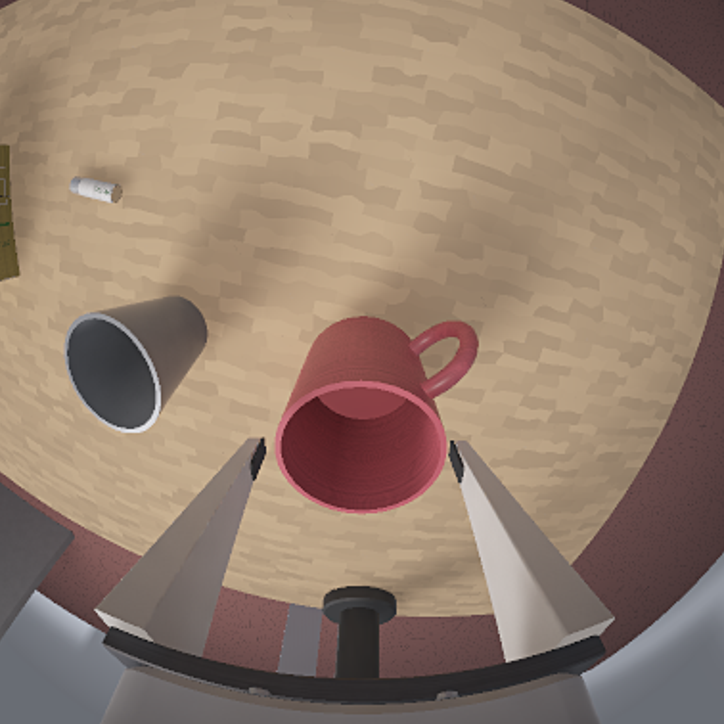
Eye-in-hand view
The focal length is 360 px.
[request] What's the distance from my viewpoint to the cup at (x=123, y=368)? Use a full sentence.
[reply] In camera coordinates, the cup at (x=123, y=368) has a depth of 0.21m.
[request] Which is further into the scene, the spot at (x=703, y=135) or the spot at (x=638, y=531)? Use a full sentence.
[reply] Comparing the spot at (x=638, y=531) and the spot at (x=703, y=135), the more distant object is the spot at (x=638, y=531).
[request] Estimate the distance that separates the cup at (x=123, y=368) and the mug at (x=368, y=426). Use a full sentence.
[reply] Between the cup at (x=123, y=368) and the mug at (x=368, y=426), the distance is 0.18m.
